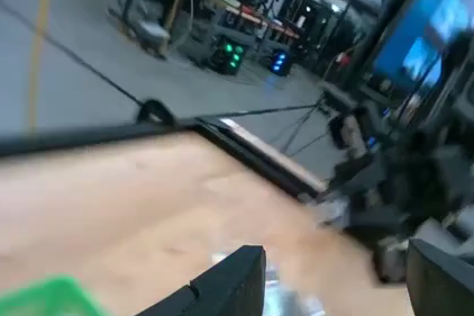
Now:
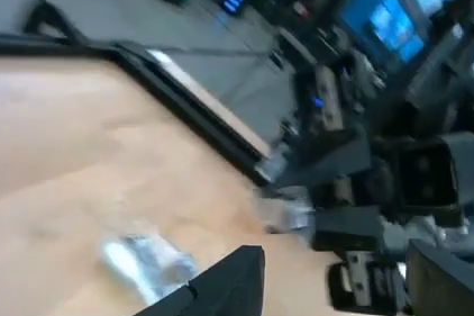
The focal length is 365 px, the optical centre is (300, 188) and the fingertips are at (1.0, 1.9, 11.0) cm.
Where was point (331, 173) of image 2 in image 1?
[357, 183]
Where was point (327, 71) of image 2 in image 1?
[351, 118]
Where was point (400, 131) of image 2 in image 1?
[416, 151]
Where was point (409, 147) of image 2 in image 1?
[416, 162]
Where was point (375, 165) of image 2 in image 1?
[389, 177]
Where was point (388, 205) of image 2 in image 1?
[404, 203]
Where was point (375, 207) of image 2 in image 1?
[393, 205]
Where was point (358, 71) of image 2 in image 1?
[369, 112]
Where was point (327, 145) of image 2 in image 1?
[355, 168]
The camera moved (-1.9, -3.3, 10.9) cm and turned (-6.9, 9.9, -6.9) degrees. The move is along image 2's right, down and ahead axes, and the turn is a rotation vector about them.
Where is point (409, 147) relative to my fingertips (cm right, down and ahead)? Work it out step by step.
In image 1: (416, 162)
Lens distortion: small
Corrected for the turn = (416, 162) rotated by (6.9, -9.9, 6.9) degrees = (356, 129)
Disparity in x = 356 − 409 = -53 px
Pixels from centre = 356 − 300 = 56 px
Depth = (focal length × move right − pixels from centre × move ahead) ÷ disparity = (365 × (-1.9) − 56 × 10.9) ÷ (-53) = (-693.5 − 610.4) ÷ (-53) = -1303.9 ÷ (-53) = 24.6 cm
Right of the camera = (x − centre x) × depth ÷ focal length = (409 − 300) × 24.6 ÷ 365 = 7.3 cm
Down from the camera = (y − centre y) × depth ÷ focal length = (147 − 188) × 24.6 ÷ 365 = -2.8 cm
From the fingertips = (right, down, depth) − fingertips = (7.3, -2.8, 24.6) − (1.0, 1.9, 11.0) = (6.3, -4.7, 13.6) cm
If I closed now, would that point be between the fingertips? no
